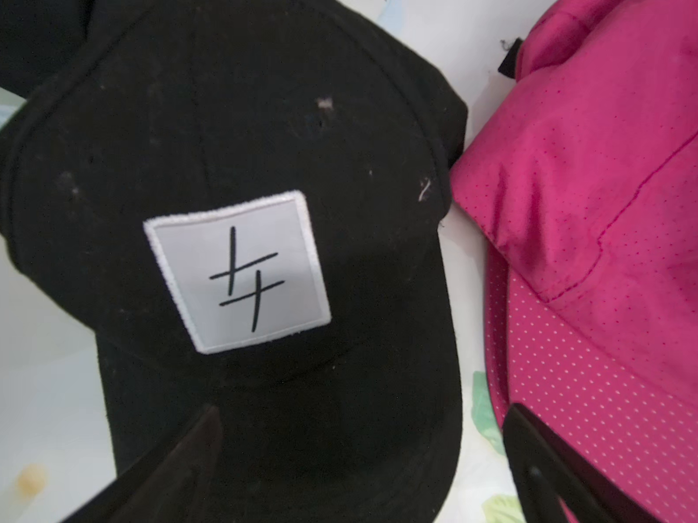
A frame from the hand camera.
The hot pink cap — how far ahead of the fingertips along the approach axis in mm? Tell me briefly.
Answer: Roughly 60 millimeters ahead of the tips.
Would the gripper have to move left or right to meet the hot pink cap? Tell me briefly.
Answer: My answer: right.
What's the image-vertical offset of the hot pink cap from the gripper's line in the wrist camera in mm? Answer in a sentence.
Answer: Move 59 millimeters up.
